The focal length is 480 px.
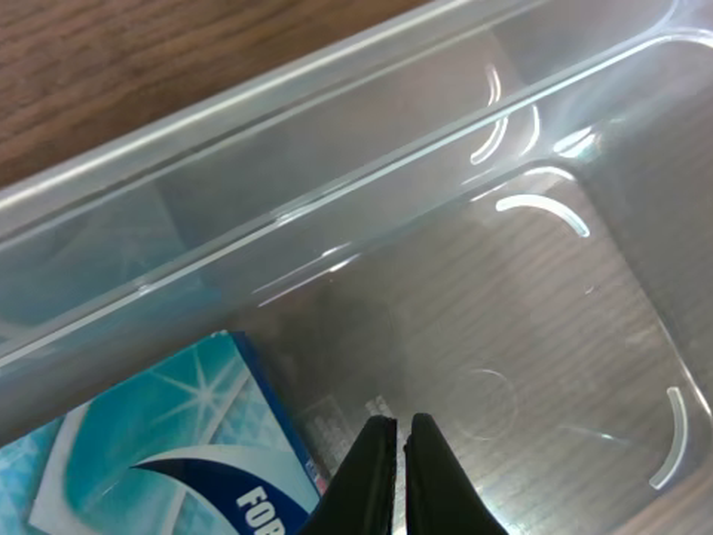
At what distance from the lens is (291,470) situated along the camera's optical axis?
0.109 meters

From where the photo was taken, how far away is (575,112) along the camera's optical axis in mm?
154

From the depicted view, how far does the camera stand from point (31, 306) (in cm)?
13.7

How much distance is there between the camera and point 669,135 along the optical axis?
0.156 m

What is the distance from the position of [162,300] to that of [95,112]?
0.060 metres

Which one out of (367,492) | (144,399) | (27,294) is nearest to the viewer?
(367,492)

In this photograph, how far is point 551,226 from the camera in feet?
0.489

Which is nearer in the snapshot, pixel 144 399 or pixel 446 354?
pixel 144 399

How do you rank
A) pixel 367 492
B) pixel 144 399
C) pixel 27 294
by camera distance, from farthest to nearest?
pixel 27 294 > pixel 144 399 > pixel 367 492

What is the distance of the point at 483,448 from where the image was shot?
13.9 centimetres

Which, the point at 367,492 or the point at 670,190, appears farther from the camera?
the point at 670,190

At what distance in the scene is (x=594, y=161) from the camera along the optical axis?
6.02 inches

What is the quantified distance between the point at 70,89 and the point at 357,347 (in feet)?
0.373

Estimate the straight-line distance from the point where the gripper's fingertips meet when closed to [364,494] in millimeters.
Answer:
31

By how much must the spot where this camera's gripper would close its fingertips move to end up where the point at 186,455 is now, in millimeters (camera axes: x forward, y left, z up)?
(13, 43, -7)

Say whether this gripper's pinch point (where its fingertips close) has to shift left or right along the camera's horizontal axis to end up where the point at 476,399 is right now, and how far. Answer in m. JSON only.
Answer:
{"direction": "right", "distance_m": 0.029}

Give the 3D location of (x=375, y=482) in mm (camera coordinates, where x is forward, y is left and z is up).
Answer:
(67, -3, -30)

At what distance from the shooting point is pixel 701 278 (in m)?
0.150

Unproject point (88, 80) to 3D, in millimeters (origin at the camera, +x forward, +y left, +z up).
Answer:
(148, 79, 55)

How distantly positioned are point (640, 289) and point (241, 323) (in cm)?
12.5

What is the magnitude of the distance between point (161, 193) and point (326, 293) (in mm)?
53

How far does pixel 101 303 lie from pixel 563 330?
13.6 centimetres

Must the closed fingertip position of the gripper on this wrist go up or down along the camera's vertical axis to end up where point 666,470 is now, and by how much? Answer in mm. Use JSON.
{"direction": "down", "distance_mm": 29}

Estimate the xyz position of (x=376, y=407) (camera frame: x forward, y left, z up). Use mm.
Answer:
(139, -6, -40)

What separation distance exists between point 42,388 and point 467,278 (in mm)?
124

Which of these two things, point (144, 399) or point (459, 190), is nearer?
point (144, 399)

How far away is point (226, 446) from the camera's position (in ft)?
0.357
